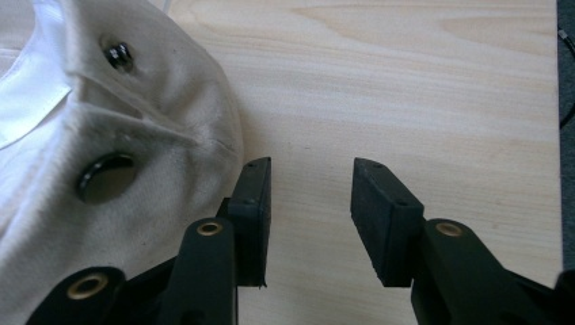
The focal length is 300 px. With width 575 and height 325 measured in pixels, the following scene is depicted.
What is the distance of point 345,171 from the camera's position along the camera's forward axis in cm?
15.7

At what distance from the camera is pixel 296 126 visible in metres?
0.166

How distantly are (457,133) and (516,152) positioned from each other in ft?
0.093

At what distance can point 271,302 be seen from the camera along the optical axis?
14.8cm

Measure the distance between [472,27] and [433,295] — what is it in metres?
0.161

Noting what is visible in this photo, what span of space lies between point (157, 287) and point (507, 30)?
0.666 ft

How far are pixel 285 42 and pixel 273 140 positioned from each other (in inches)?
2.43

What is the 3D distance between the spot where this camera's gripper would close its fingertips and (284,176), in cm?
5.0

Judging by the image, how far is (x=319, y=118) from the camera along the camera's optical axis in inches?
6.50

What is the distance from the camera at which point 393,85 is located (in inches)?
6.41

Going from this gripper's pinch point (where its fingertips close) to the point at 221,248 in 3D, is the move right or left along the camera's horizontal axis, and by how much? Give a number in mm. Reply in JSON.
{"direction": "left", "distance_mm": 23}

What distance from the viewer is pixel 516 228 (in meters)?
0.139

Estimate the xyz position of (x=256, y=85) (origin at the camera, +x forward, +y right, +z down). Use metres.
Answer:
(0.175, -0.018, -0.045)

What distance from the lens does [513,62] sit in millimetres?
156

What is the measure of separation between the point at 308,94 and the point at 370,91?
0.035 metres

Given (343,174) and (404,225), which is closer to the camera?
(404,225)

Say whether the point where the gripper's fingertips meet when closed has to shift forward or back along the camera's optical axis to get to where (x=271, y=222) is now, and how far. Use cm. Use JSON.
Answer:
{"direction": "forward", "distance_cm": 4.4}

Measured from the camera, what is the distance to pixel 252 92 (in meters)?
0.175

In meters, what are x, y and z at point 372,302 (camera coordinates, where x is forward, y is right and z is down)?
(0.141, 0.041, 0.068)

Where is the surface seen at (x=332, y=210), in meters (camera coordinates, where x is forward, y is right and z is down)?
(0.153, 0.024, 0.025)

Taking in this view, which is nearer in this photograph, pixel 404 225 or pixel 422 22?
pixel 404 225

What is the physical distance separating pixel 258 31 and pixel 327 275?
0.484ft

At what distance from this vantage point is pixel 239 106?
0.572 feet

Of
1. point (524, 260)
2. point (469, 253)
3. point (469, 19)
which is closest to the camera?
point (469, 253)

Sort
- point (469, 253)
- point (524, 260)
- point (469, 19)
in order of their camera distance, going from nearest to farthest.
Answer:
point (469, 253) < point (524, 260) < point (469, 19)

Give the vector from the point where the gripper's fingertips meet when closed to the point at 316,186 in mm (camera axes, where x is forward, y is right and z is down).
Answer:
(45, 7, 6)
